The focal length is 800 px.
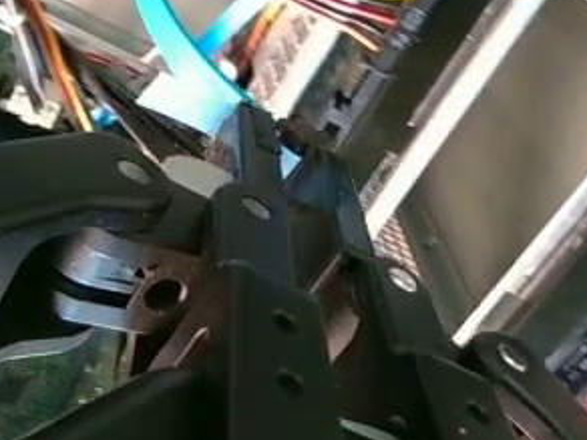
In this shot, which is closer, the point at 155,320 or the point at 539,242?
the point at 155,320

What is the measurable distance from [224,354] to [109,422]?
1.5 centimetres

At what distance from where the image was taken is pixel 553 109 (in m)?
0.28

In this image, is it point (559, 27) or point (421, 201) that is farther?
point (421, 201)

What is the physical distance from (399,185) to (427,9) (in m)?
0.05

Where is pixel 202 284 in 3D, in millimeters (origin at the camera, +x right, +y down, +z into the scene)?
(-12, 9, 106)

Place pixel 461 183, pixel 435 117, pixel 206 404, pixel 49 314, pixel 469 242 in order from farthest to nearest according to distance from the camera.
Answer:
pixel 461 183 → pixel 469 242 → pixel 435 117 → pixel 49 314 → pixel 206 404

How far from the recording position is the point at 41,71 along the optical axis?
28.7cm

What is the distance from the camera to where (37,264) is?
0.10 metres

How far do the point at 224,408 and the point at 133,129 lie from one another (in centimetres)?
23.0

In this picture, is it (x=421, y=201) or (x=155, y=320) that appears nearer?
(x=155, y=320)

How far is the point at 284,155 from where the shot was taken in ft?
0.50

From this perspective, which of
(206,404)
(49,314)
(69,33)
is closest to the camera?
(206,404)

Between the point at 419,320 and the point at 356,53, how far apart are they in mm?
108

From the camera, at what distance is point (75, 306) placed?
10.7cm

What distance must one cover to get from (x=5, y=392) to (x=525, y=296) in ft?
1.01

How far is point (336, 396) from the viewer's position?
8.6 cm

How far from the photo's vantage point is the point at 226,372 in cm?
8.2

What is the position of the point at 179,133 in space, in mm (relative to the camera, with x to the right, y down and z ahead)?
(-44, -33, 303)

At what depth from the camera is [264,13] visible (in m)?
0.28

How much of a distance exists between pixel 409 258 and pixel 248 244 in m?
0.21

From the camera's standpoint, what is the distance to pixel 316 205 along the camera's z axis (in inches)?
5.55

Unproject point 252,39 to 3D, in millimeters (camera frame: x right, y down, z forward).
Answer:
(-15, -64, 283)
